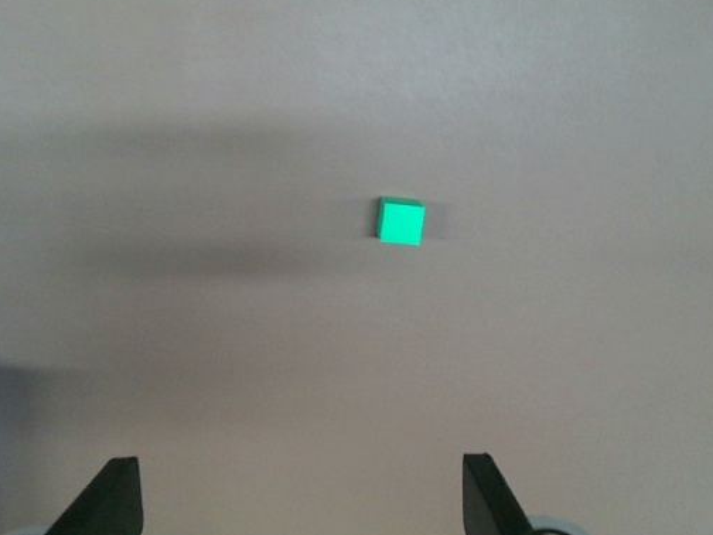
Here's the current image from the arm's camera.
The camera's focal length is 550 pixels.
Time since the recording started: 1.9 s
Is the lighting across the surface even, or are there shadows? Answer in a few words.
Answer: Uneven, with soft shadows
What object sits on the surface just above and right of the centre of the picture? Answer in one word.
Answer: Cube
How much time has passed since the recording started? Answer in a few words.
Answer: 1.9 s
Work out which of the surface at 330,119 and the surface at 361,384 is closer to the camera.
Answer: the surface at 330,119
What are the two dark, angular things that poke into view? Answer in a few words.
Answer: The gripper's fingers
